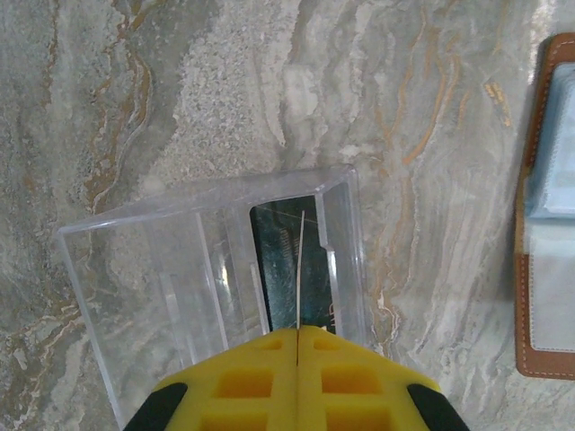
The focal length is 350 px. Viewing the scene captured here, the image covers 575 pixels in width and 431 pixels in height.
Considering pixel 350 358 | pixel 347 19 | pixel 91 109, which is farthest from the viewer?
pixel 91 109

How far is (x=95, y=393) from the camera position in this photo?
234 millimetres

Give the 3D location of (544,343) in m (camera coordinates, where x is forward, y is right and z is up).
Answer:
(0.164, 0.118, -0.060)

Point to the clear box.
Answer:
[153, 269]

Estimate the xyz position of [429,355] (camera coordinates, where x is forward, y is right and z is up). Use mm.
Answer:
(202, 80, -80)

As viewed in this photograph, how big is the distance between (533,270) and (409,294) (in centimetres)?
6.0

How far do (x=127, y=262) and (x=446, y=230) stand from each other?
0.585 ft

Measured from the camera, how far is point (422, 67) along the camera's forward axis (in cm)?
16.2

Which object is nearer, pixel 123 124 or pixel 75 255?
pixel 123 124

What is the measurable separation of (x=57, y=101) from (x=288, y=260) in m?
0.148

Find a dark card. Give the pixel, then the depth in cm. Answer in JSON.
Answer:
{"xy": [274, 260], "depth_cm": 15.0}

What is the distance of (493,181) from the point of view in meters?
0.173

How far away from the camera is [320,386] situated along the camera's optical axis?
63 millimetres

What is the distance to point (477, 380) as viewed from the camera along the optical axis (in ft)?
0.670

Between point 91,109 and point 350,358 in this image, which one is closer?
point 350,358

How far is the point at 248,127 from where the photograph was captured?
177mm

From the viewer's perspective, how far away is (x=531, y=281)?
16.6 centimetres

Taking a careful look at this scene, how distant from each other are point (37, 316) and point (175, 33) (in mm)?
192

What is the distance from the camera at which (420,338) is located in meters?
0.200
